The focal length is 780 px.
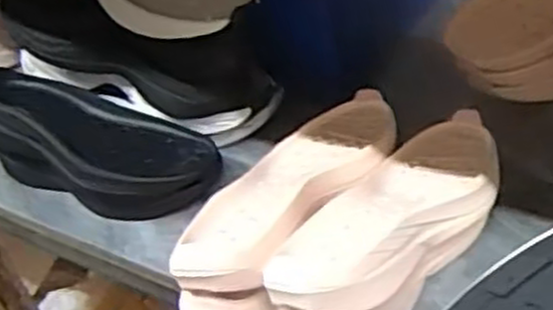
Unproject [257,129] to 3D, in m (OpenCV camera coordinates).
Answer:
(-0.019, -0.027, 0.831)

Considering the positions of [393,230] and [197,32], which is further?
[197,32]

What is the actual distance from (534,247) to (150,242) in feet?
1.780

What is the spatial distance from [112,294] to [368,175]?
850 mm

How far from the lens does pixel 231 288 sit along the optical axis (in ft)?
1.854

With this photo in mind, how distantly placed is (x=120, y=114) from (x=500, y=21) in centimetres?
39.8

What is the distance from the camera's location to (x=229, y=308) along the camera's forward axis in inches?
23.17

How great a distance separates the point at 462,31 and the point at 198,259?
1.231ft

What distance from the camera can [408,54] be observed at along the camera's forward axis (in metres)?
0.836

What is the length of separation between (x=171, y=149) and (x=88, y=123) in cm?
10.7

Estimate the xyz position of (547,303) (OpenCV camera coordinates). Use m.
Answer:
(0.086, 0.047, 0.239)

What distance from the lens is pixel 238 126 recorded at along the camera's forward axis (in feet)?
2.648

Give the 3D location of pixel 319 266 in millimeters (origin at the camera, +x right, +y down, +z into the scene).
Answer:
(30, 75, 525)

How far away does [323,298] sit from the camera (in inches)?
20.19

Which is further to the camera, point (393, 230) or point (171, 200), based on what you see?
point (171, 200)

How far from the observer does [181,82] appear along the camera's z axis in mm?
776

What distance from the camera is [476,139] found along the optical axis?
0.682 meters

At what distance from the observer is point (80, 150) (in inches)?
31.60

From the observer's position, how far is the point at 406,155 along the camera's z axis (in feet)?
2.253

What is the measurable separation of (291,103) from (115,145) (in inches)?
7.11
